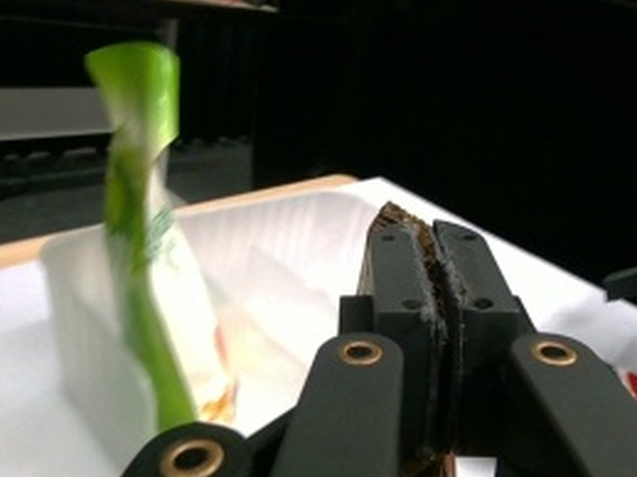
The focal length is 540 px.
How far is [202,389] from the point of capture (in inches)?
10.02

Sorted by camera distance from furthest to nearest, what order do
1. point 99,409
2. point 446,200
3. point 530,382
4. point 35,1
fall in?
1. point 446,200
2. point 35,1
3. point 99,409
4. point 530,382

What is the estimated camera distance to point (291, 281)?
37.0 cm

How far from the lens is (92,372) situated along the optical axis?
0.901 ft

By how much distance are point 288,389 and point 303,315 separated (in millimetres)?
71

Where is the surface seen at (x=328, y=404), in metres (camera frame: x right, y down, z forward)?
(0.001, 0.019, 0.062)

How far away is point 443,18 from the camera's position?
1479mm

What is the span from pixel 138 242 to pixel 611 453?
0.188 metres

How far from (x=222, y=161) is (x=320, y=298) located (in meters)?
2.136

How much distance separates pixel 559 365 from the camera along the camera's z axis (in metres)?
0.067

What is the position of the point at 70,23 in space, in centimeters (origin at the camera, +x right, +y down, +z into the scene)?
(-78.7, -68.9, 178.8)

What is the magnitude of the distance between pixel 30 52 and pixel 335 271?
1.707 meters

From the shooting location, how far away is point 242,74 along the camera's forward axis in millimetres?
2459

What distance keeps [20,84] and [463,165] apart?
143.1 centimetres

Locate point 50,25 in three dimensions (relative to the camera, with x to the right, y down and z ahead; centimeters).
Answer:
(-83.3, -66.8, 176.0)

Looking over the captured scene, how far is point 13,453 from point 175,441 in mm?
280

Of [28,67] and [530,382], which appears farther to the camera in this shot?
[28,67]

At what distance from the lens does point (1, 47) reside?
1.702 metres

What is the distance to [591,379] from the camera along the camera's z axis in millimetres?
63

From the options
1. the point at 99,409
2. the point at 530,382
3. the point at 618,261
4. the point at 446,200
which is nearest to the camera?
the point at 530,382

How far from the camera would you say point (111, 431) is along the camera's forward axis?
279mm

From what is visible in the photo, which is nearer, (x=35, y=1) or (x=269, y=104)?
(x=35, y=1)
